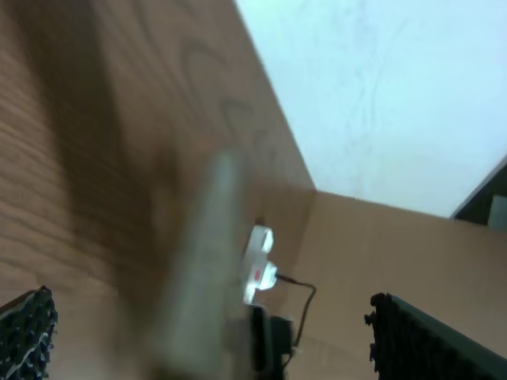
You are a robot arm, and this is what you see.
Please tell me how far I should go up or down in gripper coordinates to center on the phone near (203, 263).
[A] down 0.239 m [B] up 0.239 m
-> [A] down 0.239 m
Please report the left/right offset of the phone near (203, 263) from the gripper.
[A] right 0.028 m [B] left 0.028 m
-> [B] left 0.028 m
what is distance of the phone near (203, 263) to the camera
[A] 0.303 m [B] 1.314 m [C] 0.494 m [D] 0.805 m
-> [C] 0.494 m
